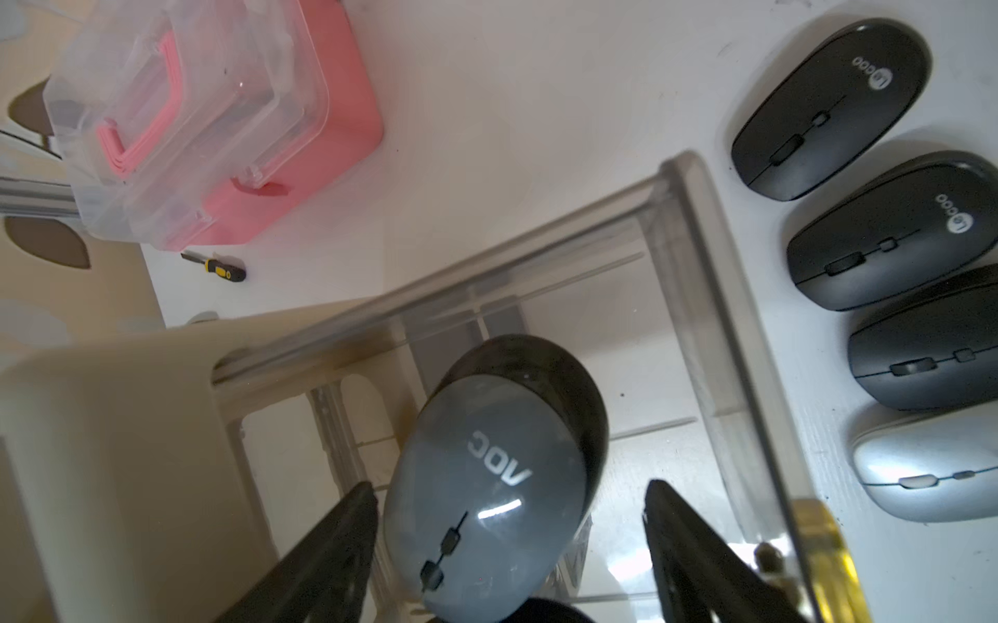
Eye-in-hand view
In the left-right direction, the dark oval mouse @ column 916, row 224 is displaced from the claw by 214 mm to the right.
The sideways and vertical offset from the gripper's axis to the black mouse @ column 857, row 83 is 185 mm to the right and 105 mm up.
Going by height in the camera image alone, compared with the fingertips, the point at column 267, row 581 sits lower.
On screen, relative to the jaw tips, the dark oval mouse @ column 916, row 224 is higher.
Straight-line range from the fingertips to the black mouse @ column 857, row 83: 262 mm.
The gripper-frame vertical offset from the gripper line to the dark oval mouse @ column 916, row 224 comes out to 43 mm up.
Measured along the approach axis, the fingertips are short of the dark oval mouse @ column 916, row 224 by 120 mm.
